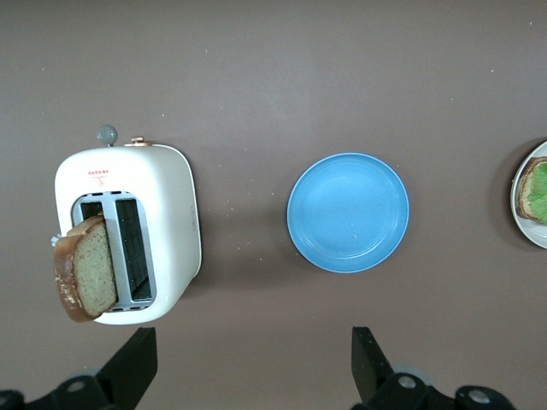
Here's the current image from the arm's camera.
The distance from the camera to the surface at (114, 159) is 382 mm.
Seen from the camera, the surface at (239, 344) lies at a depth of 599 mm.
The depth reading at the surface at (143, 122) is 529 mm.
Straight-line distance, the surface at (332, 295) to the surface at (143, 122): 432 mm.
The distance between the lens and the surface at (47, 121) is 527 mm.
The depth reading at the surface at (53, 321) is 586 mm.
